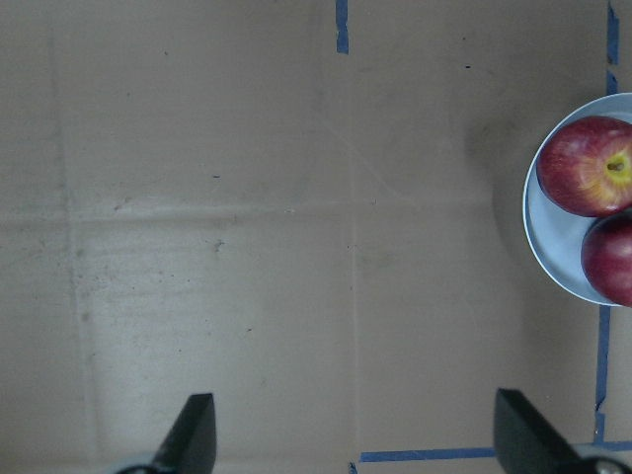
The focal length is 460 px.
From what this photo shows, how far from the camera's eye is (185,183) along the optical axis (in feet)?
1.326

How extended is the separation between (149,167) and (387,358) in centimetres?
27.6

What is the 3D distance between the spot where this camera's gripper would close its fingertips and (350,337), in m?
0.266

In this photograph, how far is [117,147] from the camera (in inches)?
15.72

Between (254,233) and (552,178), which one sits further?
(254,233)

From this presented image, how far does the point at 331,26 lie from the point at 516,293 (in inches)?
11.43

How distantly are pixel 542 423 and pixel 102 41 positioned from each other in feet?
1.379

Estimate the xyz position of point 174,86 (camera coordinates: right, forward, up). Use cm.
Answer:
(-12.3, 39.4, 13.1)

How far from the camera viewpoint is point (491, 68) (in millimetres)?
397

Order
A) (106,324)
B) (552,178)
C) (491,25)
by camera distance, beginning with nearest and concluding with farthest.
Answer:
(552,178) < (491,25) < (106,324)

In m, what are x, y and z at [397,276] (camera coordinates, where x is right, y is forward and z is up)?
(0.073, 0.418, -0.035)

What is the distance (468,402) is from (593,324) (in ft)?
0.451

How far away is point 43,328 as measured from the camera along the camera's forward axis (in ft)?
1.370

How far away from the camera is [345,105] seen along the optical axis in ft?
1.308

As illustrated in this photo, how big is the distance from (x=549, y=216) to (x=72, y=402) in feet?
1.534

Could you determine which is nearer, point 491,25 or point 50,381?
point 491,25

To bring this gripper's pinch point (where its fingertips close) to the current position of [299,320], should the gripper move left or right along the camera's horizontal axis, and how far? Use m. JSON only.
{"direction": "left", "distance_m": 0.028}

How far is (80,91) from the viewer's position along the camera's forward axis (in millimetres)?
393

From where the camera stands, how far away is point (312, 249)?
1.357 ft

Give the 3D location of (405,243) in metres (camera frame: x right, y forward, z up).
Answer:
(0.080, 0.415, -0.004)

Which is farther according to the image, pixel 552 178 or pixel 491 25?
pixel 491 25

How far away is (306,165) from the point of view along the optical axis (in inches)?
15.92

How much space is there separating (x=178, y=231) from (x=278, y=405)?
0.187 meters

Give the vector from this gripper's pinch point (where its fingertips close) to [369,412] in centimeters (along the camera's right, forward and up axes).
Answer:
(3.7, 27.3, -10.6)

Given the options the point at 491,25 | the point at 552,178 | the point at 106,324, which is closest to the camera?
the point at 552,178

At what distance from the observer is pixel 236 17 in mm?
388

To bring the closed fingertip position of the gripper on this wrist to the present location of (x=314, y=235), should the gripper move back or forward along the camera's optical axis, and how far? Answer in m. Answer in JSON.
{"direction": "forward", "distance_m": 0.252}
